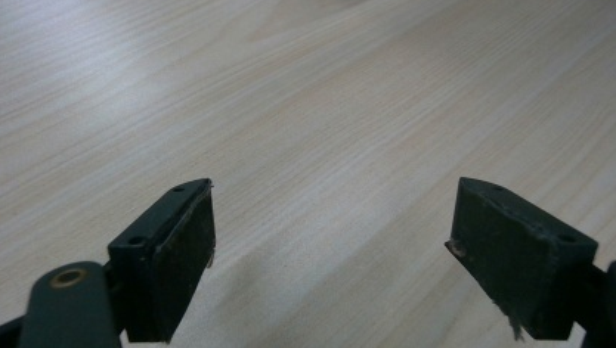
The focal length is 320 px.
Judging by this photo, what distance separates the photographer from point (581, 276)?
60 millimetres

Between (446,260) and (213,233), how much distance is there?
88 mm

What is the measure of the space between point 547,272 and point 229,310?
95mm

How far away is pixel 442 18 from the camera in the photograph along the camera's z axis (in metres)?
0.206

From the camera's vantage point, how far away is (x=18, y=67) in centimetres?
17.7

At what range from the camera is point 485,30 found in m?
0.200

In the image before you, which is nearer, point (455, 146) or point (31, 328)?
point (31, 328)

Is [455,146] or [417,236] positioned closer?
[417,236]

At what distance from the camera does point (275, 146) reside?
15.1cm

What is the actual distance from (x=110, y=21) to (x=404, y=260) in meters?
0.222

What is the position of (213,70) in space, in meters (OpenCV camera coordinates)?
(-0.053, -0.058, 0.178)

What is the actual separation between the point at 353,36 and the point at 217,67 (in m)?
0.084

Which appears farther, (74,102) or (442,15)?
(442,15)

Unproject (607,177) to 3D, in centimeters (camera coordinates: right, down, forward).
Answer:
(13.6, 0.2, 14.4)

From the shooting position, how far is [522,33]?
7.83 inches

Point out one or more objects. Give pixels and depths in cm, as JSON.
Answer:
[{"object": "pale wood-grain worktop", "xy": [313, 90], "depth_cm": 17.1}]

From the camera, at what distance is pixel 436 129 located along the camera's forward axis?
15.8 cm

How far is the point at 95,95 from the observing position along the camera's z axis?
0.167 meters
